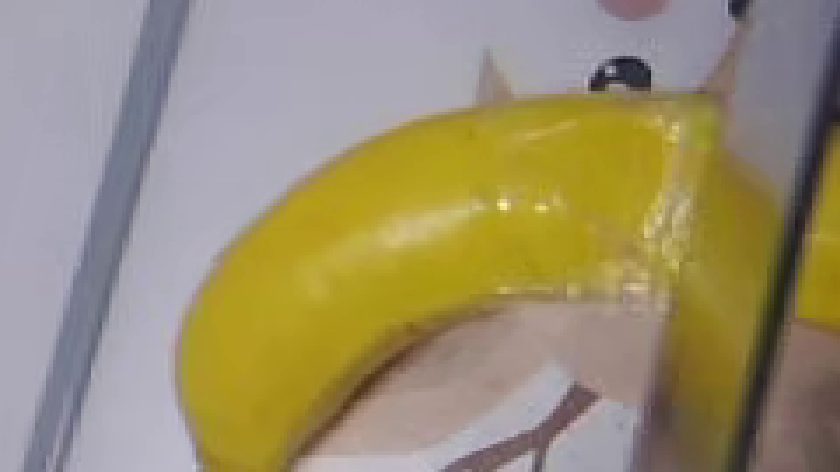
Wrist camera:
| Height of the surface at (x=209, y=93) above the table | 0.000m. |
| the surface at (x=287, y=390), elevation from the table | 0.030m. |
